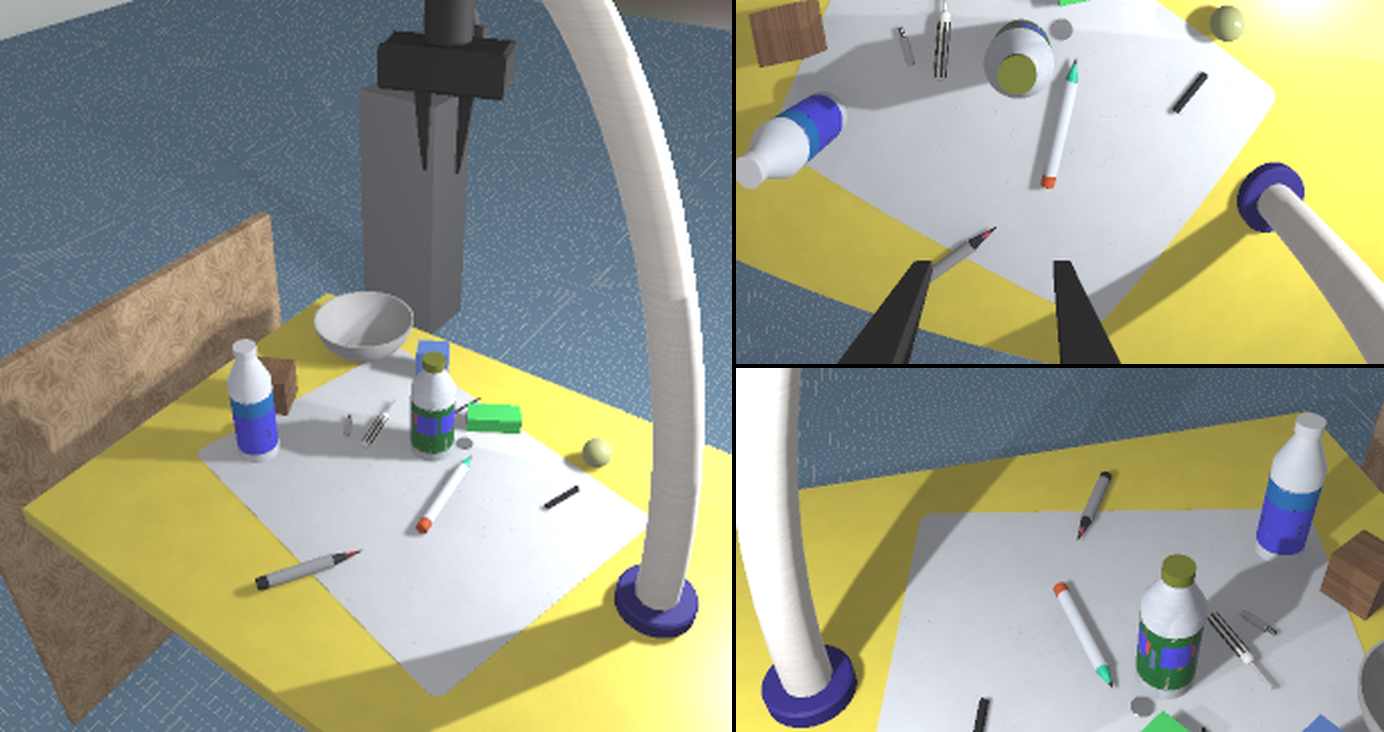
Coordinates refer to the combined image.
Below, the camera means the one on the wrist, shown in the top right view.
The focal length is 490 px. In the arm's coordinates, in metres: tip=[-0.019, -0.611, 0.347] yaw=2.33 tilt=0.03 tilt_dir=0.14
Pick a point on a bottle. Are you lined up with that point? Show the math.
Bottle: at (1018, 66)
Spot straight below the gripper: (1018, 74)
Offset right in the picture ≈ 0.001 m
Offset up in the picture ≈ 0.006 m
Picture right, in the arm's axes = (cos(yaw), sin(yaw)) = (cos(2.33), sin(2.33)) = (-0.688, 0.725)
Picture up, in the arm's axes = (-sin(yaw), cos(yaw)) = (-0.725, -0.688)
Move = offset right × picture right + offset up × picture up = 0.001 × (-0.688, 0.725) + 0.006 × (-0.725, -0.688) = (-0.005, -0.003) m
Target = tip + move = (-0.019, -0.611) + (-0.005, -0.003) = (-0.024, -0.614) m
Distance to move = √((-0.005)² + (-0.003)²) = 0.006 m
Lined up (within 0.02 m)? 0.006 < 0.02, so yes
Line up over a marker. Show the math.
Marker: at (1061, 128)
Spot straight below the gripper: (1018, 74)
Offset right in the picture ≈ 0.039 m
Offset up in the picture ≈ -0.087 m
Picture right, in the arm's axes = (cos(yaw), sin(yaw)) = (cos(2.33), sin(2.33)) = (-0.688, 0.725)
Picture up, in the arm's axes = (-sin(yaw), cos(yaw)) = (-0.725, -0.688)
Move = offset right × picture right + offset up × picture up = 0.039 × (-0.688, 0.725) + (-0.087) × (-0.725, -0.688) = (0.036, 0.088) m
Target = tip + move = (-0.019, -0.611) + (0.036, 0.088) = (0.017, -0.523) m
Distance to move = √(0.036² + 0.088²) = 0.095 m
Lined up before the move (within 0.02 m)? 0.095 ≥ 0.02, so no
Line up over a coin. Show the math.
Coin: at (1061, 28)
Spot straight below the gripper: (1018, 74)
Offset right in the picture ≈ 0.041 m
Offset up in the picture ≈ 0.018 m
Picture right, in the arm's axes = (cos(yaw), sin(yaw)) = (cos(2.33), sin(2.33)) = (-0.688, 0.725)
Picture up, in the arm's axes = (-sin(yaw), cos(yaw)) = (-0.725, -0.688)
Move = offset right × picture right + offset up × picture up = 0.041 × (-0.688, 0.725) + 0.018 × (-0.725, -0.688) = (-0.041, 0.017) m
Target = tip + move = (-0.019, -0.611) + (-0.041, 0.017) = (-0.060, -0.594) m
Distance to move = √((-0.041)² + 0.017²) = 0.044 m
Lined up before the move (within 0.02 m)? 0.044 ≥ 0.02, so no
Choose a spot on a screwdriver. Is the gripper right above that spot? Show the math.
Screwdriver: at (941, 41)
Spot straight below the gripper: (1018, 74)
Offset right in the picture ≈ -0.085 m
Offset up in the picture ≈ 0.011 m
Picture right, in the arm's axes = (cos(yaw), sin(yaw)) = (cos(2.33), sin(2.33)) = (-0.688, 0.725)
Picture up, in the arm's axes = (-sin(yaw), cos(yaw)) = (-0.725, -0.688)
Move = offset right × picture right + offset up × picture up = -0.085 × (-0.688, 0.725) + 0.011 × (-0.725, -0.688) = (0.051, -0.069) m
Target = tip + move = (-0.019, -0.611) + (0.051, -0.069) = (0.032, -0.680) m
Distance to move = √(0.051² + (-0.069)²) = 0.086 m
Lined up (within 0.02 m)? 0.086 ≥ 0.02, so no
